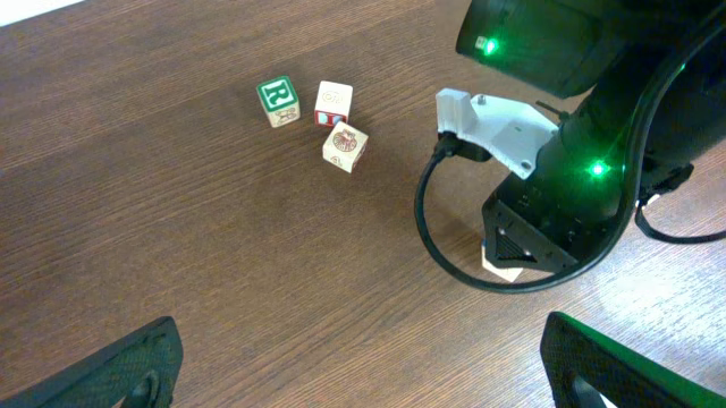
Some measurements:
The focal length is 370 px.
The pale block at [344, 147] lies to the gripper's left.
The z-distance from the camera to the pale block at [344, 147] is 12.7 inches.
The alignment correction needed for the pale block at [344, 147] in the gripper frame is 0.7 inches to the left and 1.0 inches down.
